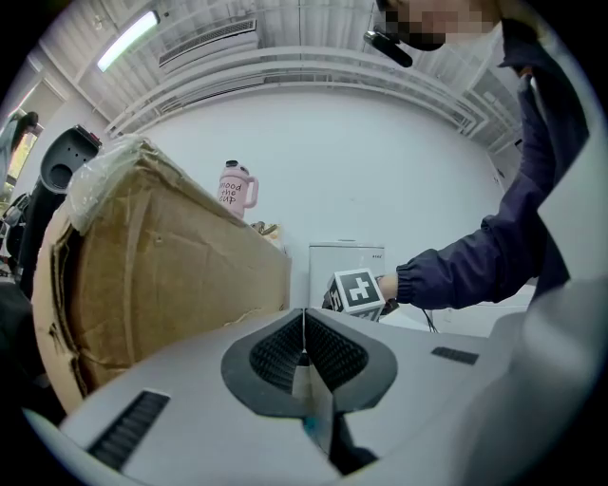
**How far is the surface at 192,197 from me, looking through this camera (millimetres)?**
~77 mm

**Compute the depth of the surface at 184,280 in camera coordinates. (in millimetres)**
~76 mm

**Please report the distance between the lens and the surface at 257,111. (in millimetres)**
~1114 mm

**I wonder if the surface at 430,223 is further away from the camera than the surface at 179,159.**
No

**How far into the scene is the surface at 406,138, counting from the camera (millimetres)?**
~1041 mm

